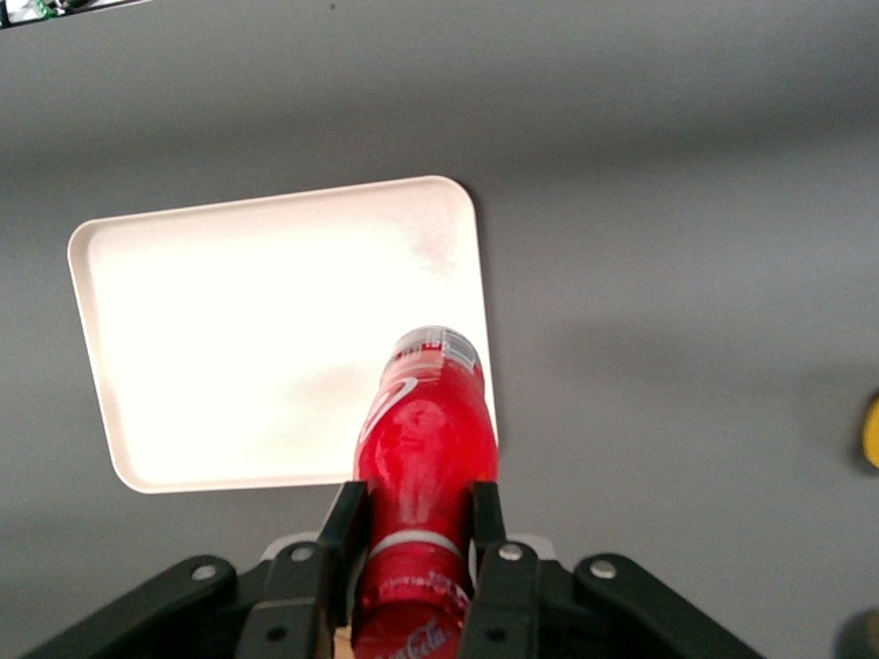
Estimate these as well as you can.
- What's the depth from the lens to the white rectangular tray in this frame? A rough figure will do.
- 0.48 metres
